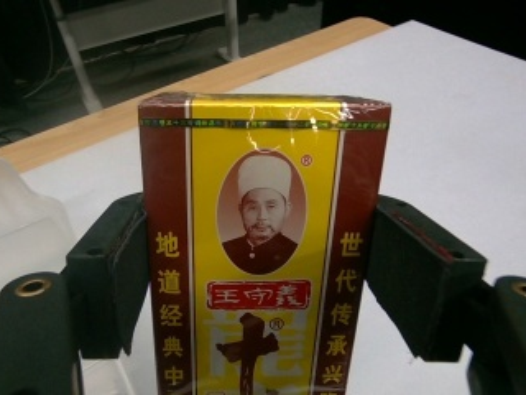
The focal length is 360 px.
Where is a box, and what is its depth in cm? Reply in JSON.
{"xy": [262, 162], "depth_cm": 8.1}
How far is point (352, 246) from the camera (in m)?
0.088
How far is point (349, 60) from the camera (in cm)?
45.6
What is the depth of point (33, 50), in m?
1.473
